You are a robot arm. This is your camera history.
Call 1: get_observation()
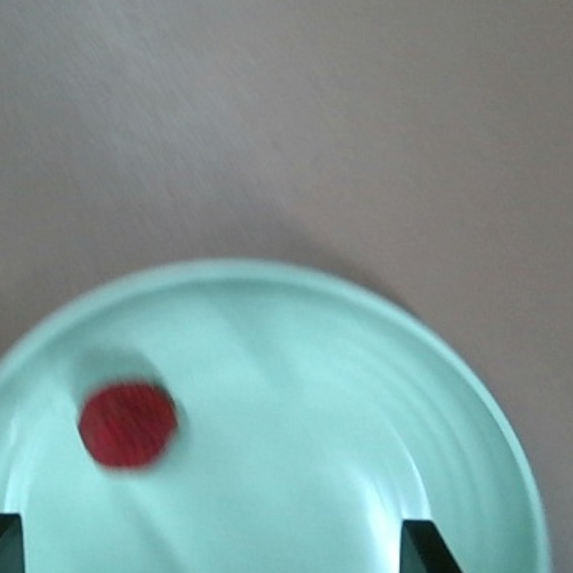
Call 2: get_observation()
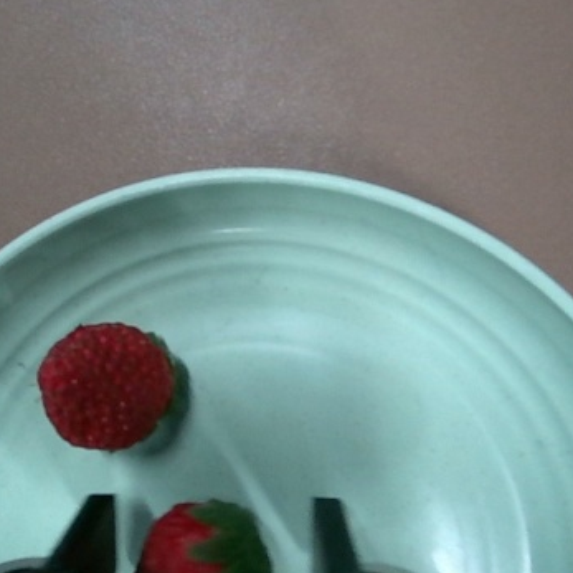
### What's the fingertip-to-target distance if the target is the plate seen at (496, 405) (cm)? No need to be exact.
8

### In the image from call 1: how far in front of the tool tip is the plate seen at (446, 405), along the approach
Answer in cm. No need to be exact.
5

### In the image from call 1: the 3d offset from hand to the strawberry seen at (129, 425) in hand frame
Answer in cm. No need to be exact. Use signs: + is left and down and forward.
(3, -2, 4)

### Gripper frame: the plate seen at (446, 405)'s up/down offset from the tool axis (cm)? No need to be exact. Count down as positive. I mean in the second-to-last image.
-3

